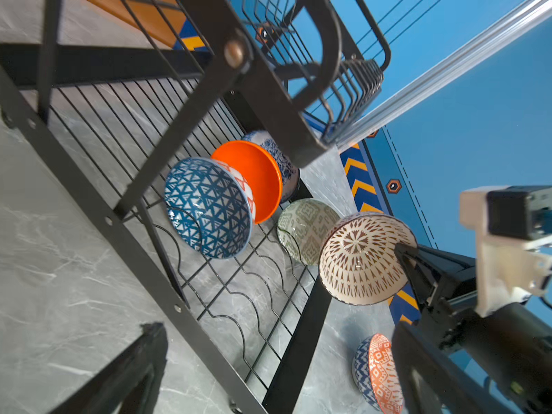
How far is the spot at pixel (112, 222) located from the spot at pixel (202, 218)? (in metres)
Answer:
0.118 metres
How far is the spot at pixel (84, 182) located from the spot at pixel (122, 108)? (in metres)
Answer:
0.162 metres
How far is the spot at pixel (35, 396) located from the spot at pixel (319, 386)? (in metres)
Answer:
0.342 metres
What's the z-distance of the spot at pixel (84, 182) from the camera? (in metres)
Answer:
0.197 metres
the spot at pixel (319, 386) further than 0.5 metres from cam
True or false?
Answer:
False
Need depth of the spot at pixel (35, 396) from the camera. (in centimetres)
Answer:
18.5 centimetres
